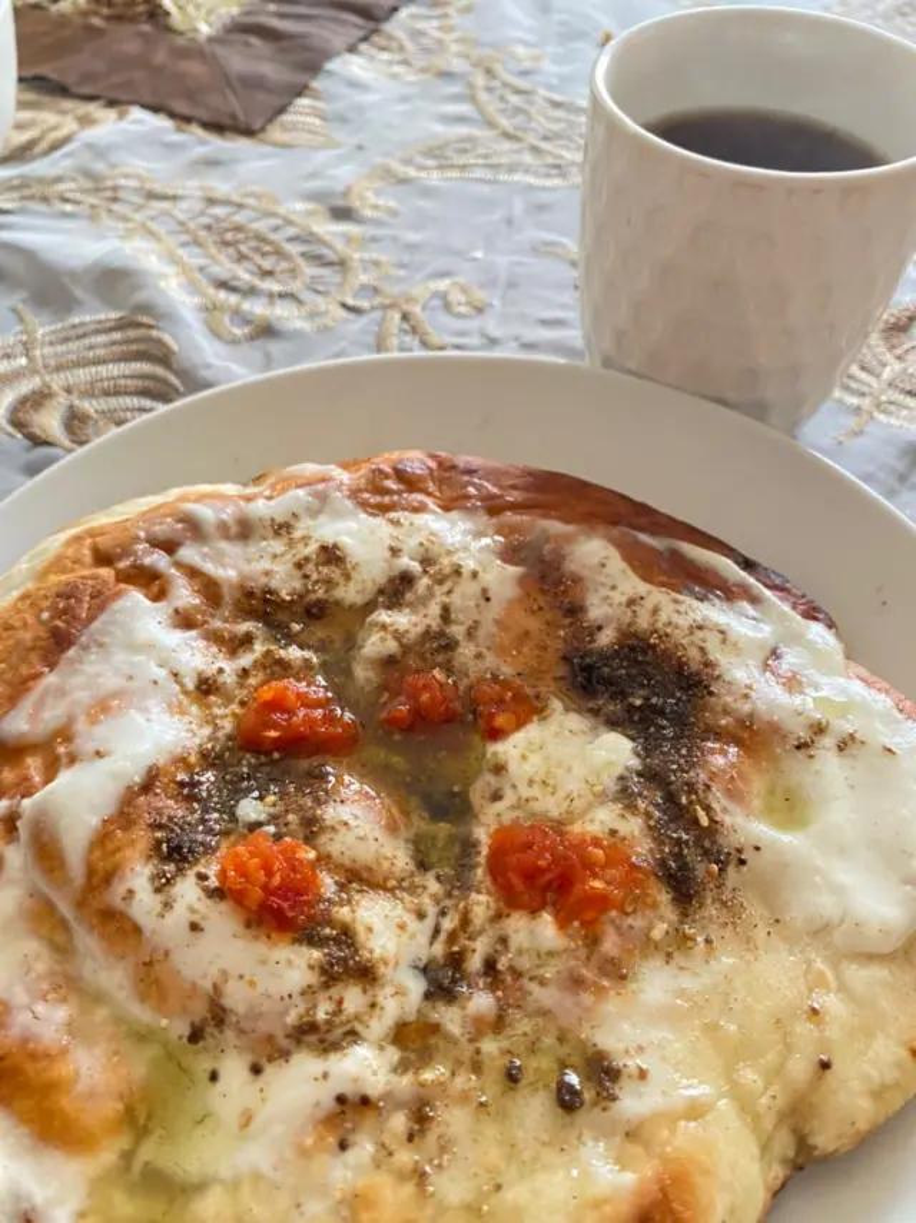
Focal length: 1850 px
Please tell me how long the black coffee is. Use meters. Lengthwise, the black coffee comes in at around 0.059m.
